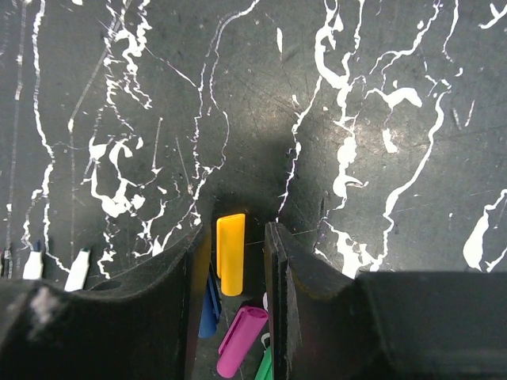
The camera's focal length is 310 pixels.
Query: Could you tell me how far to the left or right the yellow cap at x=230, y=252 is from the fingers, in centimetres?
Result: 0.3 centimetres left
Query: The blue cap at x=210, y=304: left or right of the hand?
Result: left
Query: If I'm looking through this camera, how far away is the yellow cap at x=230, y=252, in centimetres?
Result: 15.3 centimetres
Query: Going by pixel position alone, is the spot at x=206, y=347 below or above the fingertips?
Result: below
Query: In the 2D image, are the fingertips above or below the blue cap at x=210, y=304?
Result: above
